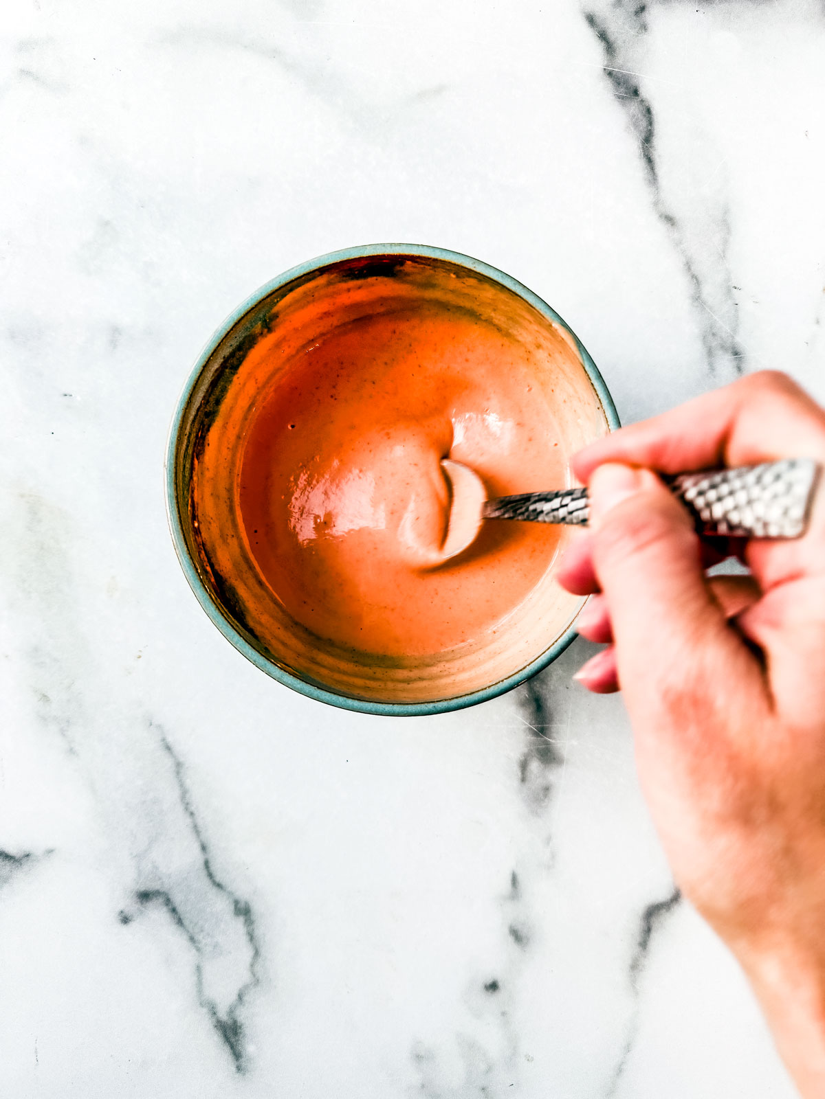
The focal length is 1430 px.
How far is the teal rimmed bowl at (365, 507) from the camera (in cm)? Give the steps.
Opposite edges: (391, 243), (391, 715)
True span: about 11.8 cm
Apparent span = 715 - 243 = 472 px
Depth = focal length * true span / apparent span = 1430 * 11.8 / 472 = 35.8 cm
